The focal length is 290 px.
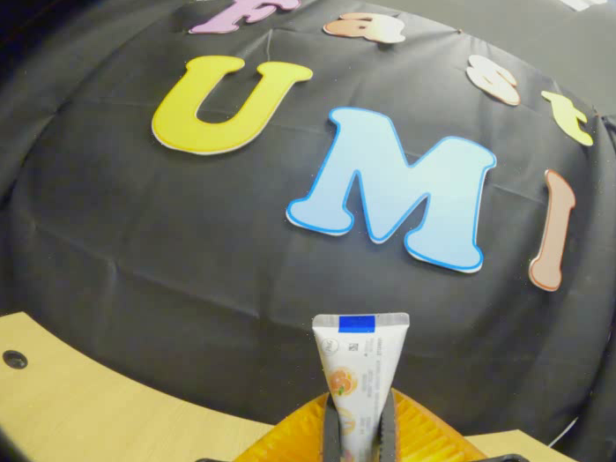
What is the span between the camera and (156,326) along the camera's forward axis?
1.492ft

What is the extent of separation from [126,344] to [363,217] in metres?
0.56

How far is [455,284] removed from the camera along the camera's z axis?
19.84 inches

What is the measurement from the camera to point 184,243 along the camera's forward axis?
0.49 meters

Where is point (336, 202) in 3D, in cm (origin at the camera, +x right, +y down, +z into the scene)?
(5.2, -6.2, 52.9)

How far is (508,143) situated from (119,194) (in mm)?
968

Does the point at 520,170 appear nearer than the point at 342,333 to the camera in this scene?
No

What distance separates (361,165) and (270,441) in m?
0.54

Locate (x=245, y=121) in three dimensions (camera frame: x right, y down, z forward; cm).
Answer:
(-14.2, -27.0, 56.3)

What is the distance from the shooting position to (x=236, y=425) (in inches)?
13.69

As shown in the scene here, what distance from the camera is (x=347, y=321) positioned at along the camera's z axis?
0.328 ft

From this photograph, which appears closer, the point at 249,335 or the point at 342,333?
the point at 342,333

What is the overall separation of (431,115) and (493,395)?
79.8 centimetres

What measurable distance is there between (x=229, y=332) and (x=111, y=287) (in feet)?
0.90

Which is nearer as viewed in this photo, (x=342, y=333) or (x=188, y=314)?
(x=342, y=333)

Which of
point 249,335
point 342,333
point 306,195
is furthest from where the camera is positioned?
point 306,195

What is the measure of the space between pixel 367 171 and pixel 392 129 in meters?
0.14

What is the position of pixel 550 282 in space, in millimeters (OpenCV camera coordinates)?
(608, 129, 510)

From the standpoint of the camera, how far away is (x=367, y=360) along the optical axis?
0.312 ft

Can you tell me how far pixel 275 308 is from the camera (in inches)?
18.89

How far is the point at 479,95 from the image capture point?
2.094ft

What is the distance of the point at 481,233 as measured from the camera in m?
0.53

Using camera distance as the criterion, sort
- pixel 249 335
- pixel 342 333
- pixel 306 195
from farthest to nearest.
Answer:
pixel 306 195, pixel 249 335, pixel 342 333
